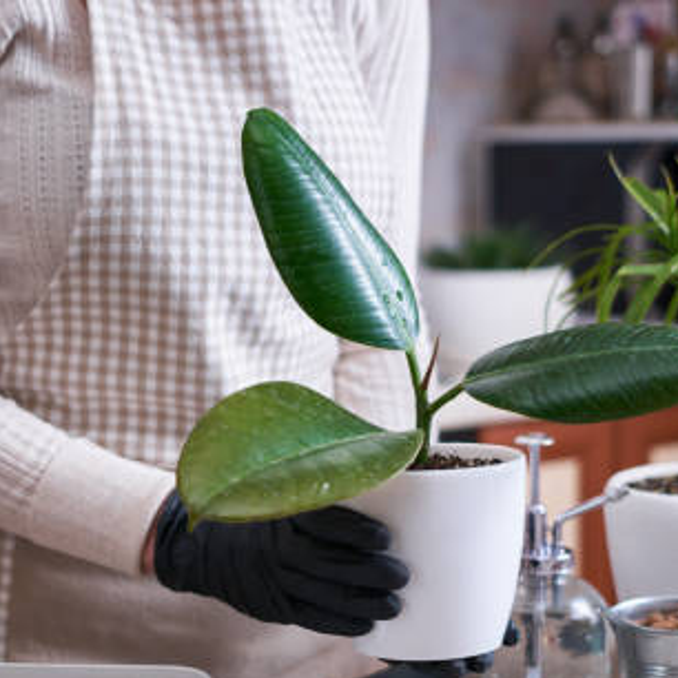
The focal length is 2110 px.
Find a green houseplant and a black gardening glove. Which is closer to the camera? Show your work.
Green houseplant: pixel (360, 455), depth ≈ 125.4 cm
Black gardening glove: pixel (284, 566), depth ≈ 142.5 cm
Depths: 125.4 < 142.5
Closer to the camera: green houseplant
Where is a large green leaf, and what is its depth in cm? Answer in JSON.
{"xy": [603, 371], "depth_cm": 129.2}
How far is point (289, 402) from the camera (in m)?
1.27
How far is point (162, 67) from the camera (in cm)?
170.4
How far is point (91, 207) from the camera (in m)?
1.65
